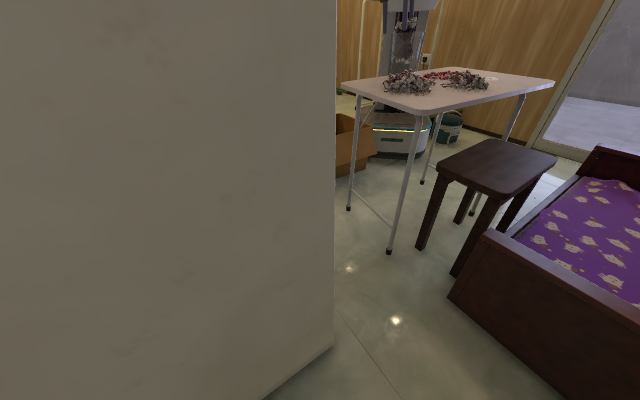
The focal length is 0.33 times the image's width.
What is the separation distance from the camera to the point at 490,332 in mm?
727

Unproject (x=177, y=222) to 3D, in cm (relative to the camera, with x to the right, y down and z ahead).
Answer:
(-15.3, 2.4, 24.8)

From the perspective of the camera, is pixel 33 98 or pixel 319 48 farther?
pixel 319 48

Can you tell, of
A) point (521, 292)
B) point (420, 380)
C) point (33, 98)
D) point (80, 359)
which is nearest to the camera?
point (33, 98)

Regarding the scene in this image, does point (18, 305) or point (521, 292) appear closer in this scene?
point (18, 305)

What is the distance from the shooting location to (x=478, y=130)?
6.535 feet

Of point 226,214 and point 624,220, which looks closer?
point 226,214

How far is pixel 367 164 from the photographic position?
1.63 meters

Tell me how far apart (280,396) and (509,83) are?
1.20 metres

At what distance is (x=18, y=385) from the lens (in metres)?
0.24

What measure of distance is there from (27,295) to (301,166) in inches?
11.27

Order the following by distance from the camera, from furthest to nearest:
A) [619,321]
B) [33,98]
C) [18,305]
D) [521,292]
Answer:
[521,292] → [619,321] → [18,305] → [33,98]

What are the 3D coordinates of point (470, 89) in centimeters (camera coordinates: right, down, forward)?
(45.9, -33.7, 70.4)

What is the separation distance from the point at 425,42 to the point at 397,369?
8.228ft

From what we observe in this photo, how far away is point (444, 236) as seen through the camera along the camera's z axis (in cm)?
106.9

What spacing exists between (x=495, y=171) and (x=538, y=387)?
605mm

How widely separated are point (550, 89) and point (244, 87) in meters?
2.18

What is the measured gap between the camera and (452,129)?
1733 mm

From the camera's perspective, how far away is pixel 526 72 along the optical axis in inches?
63.40

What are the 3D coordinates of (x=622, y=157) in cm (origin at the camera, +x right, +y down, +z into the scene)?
(129.3, -18.2, 98.8)

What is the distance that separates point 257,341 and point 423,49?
8.549ft

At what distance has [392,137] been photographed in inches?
59.23

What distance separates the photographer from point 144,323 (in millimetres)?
290
